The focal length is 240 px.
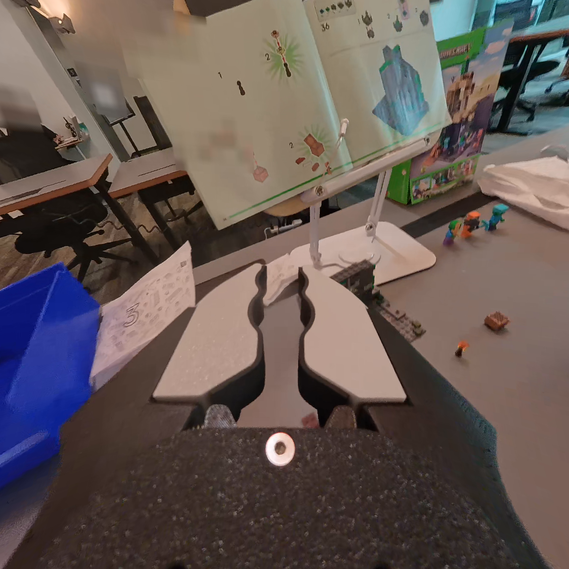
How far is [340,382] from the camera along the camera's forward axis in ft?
0.219

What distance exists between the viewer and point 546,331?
28.3 cm

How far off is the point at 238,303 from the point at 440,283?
37.5cm

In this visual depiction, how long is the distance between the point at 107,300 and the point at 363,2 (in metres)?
2.013

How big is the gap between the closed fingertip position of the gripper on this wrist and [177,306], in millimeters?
259

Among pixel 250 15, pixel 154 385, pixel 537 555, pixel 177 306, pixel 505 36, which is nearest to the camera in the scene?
pixel 537 555

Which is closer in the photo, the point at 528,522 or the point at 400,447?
the point at 400,447

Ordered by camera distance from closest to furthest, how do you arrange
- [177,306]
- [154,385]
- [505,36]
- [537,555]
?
[537,555] < [154,385] < [177,306] < [505,36]

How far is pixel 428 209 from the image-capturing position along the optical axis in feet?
1.696

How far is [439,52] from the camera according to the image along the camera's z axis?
389 millimetres

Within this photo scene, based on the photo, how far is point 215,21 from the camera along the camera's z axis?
22.3 cm

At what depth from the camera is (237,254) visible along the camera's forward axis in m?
0.534

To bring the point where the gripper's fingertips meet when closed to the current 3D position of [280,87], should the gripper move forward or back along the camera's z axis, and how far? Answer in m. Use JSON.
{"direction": "forward", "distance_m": 0.105}

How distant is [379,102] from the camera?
0.998 ft

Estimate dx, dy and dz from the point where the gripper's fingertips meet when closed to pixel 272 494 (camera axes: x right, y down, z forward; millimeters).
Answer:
(-1, 47, -101)

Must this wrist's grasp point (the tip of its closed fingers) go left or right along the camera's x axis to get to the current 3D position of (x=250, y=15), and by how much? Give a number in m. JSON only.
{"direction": "left", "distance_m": 0.031}

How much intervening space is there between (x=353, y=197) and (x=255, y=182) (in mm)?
2104

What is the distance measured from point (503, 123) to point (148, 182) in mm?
3496

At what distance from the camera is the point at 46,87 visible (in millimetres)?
2970

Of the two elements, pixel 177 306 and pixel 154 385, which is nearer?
pixel 154 385

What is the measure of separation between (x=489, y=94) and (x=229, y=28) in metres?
0.522

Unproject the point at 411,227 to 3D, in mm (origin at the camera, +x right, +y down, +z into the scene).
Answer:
(258, -116, 484)

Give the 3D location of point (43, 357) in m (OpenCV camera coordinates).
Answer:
(-0.278, 0.084, 0.275)

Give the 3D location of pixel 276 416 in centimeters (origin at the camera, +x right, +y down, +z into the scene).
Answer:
(-0.9, 15.2, 27.5)

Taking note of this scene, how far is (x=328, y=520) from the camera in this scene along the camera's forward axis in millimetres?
40

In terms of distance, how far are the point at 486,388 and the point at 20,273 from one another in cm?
344.9

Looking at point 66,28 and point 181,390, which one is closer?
point 181,390
